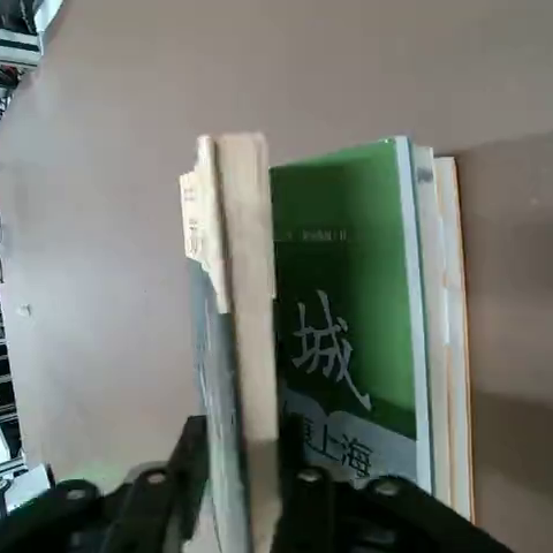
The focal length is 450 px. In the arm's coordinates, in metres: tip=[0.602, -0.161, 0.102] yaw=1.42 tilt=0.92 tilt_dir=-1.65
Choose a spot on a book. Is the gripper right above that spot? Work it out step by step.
Book: at (232, 289)
Spot straight below the gripper: (358, 391)
Offset right in the image ~ 0.015 m (as if seen from straight overhead; perspective puts the point's pixel left of the landing spot)
Offset up in the image ~ 0.056 m
Image right, in the arm's axes = (cos(yaw), sin(yaw)) = (cos(1.42), sin(1.42)) = (0.150, 0.989)
Image up, in the arm's axes = (-sin(yaw), cos(yaw)) = (-0.989, 0.150)
Move = offset right * image right + offset up * image up = 0.015 * (0.150, 0.989) + 0.056 * (-0.989, 0.150) = (-0.053, 0.023) m
Goal = tip + move = (0.602, -0.161) + (-0.053, 0.023) = (0.549, -0.138) m
Distance to move = sqrt((-0.053)**2 + 0.023**2) = 0.058 m
Lined up (within 0.02 m)? 0.058 >= 0.02, so no
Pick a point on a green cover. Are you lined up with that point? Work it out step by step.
Green cover: at (343, 289)
Spot straight below the gripper: (358, 391)
Offset right in the image ~ -0.009 m
Offset up in the image ~ 0.043 m
Image right, in the arm's axes = (cos(yaw), sin(yaw)) = (cos(1.42), sin(1.42)) = (0.150, 0.989)
Image up, in the arm's axes = (-sin(yaw), cos(yaw)) = (-0.989, 0.150)
Move = offset right * image right + offset up * image up = -0.009 * (0.150, 0.989) + 0.043 * (-0.989, 0.150) = (-0.044, -0.002) m
Goal = tip + move = (0.602, -0.161) + (-0.044, -0.002) = (0.558, -0.163) m
Distance to move = sqrt((-0.044)**2 + (-0.002)**2) = 0.044 m
Lined up (within 0.02 m)? 0.044 >= 0.02, so no
